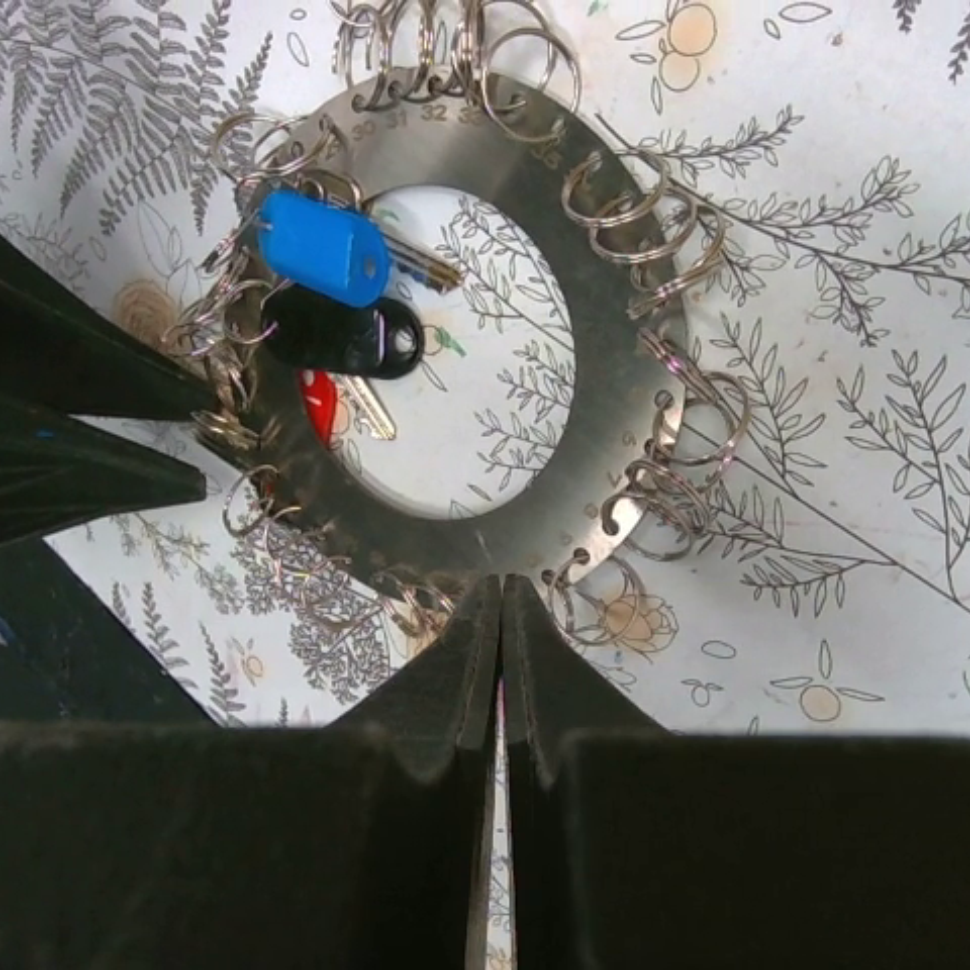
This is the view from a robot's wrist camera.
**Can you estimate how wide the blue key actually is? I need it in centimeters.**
2.0

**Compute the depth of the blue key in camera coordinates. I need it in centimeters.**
19.3

